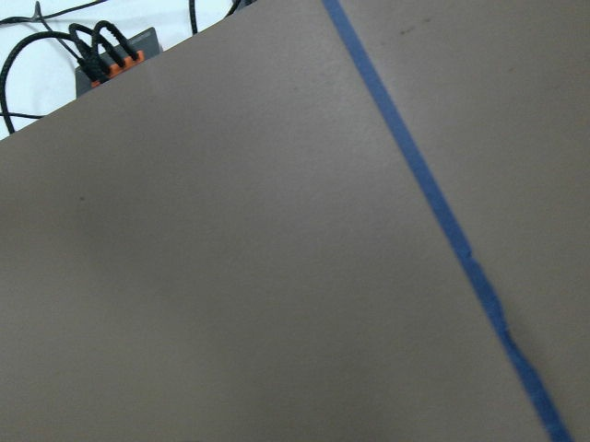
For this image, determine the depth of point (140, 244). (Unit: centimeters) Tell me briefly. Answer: Maybe 28.9 cm.
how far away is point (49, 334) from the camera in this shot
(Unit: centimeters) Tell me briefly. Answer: It's about 28.6 cm away.
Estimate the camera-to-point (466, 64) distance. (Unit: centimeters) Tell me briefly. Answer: It's 27.1 cm away.
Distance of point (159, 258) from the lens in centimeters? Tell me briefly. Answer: It's about 28.4 cm away.
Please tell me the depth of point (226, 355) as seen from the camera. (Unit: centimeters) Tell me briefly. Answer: Its depth is about 26.2 cm.
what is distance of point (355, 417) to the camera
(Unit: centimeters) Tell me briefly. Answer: Roughly 24.1 cm.
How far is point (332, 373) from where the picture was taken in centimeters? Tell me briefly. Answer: Approximately 24.9 cm.
